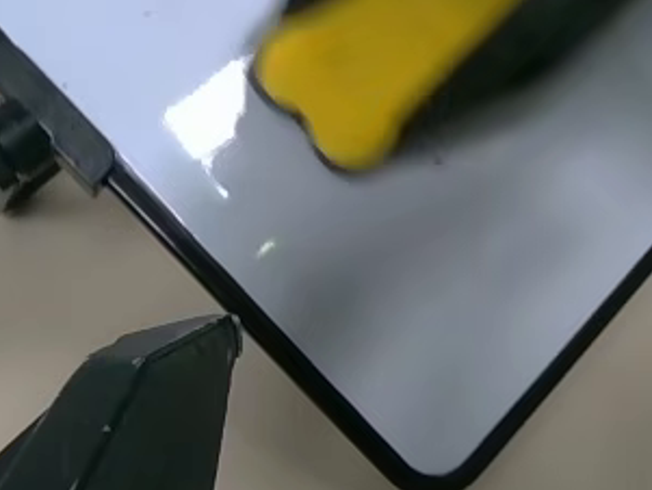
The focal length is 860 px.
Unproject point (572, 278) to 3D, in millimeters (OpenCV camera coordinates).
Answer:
(52, 7, 175)

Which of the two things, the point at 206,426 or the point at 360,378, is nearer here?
the point at 206,426

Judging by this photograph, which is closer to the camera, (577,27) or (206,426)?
(206,426)

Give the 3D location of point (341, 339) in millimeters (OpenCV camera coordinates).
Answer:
(3, 18, 165)

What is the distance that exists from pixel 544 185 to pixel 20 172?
10.2cm

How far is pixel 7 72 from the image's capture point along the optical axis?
0.16m

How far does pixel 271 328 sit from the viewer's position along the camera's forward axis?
16.4cm

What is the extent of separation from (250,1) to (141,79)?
27 mm

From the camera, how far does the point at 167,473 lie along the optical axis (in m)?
0.08

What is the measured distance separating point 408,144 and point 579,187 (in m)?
0.04

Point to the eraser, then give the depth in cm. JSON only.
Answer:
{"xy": [410, 14], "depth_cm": 15.6}

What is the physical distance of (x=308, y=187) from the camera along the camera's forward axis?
6.69 inches

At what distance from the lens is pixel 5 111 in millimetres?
162

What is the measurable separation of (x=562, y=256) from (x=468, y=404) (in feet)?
0.12

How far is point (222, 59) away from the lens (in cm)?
17.2

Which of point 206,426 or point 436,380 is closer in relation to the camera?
point 206,426

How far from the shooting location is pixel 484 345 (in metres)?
0.17

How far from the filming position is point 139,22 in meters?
0.17
